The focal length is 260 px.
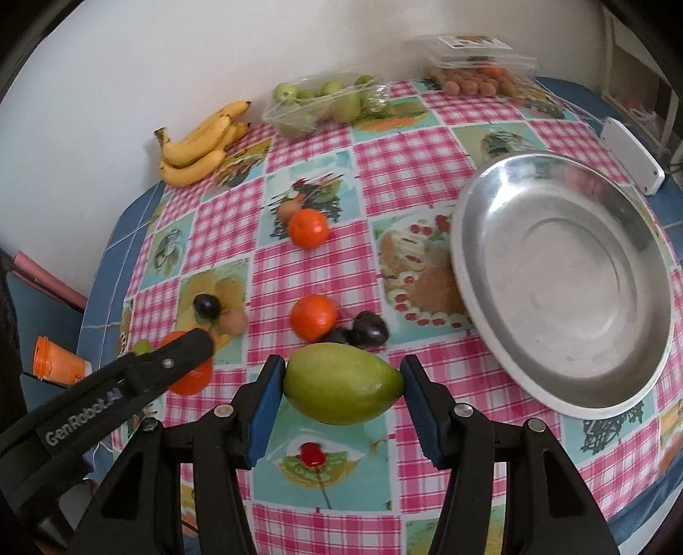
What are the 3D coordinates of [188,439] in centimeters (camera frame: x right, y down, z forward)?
(-4.7, 4.5, 6.2)

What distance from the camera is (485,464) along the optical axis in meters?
0.05

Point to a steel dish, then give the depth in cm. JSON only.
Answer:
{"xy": [563, 290], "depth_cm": 15.4}

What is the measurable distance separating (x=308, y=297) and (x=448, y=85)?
0.38 meters

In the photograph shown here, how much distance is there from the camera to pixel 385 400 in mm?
99

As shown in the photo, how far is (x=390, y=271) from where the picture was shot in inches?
8.28

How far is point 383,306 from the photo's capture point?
0.20 metres

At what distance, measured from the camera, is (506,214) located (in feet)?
0.63

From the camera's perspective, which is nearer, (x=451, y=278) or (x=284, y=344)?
(x=451, y=278)

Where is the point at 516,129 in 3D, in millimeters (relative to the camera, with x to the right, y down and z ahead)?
(223, -208, 226)

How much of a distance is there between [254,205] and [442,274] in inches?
9.31

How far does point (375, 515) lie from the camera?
0.13 meters

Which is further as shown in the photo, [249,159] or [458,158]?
[249,159]

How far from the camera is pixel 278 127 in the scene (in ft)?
1.02

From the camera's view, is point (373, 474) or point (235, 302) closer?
point (373, 474)

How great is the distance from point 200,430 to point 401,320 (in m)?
0.16

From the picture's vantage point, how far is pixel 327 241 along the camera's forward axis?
0.24 m

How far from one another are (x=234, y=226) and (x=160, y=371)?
9.61 inches
